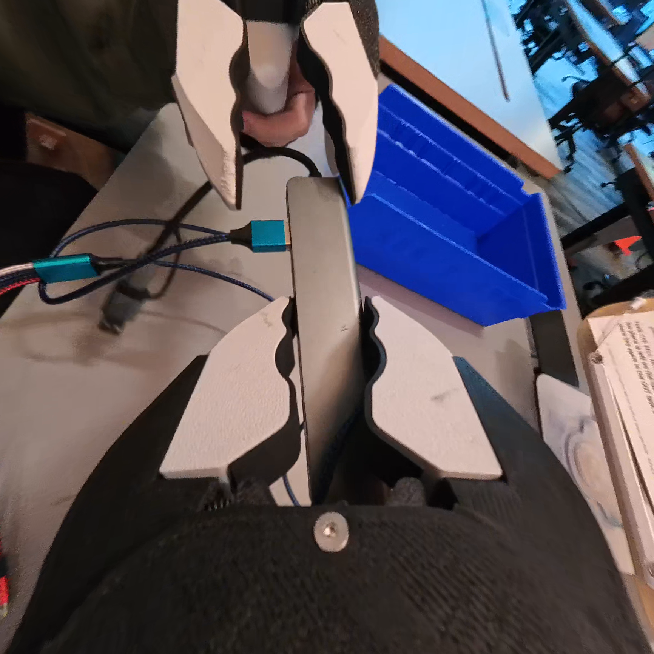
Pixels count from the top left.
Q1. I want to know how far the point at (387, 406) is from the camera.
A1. 3.1 inches

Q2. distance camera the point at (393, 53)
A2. 22.5 inches

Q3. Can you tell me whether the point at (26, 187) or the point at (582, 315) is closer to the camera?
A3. the point at (26, 187)

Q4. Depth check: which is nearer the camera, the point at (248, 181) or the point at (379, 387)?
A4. the point at (379, 387)

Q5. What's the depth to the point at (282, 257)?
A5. 13.0 inches

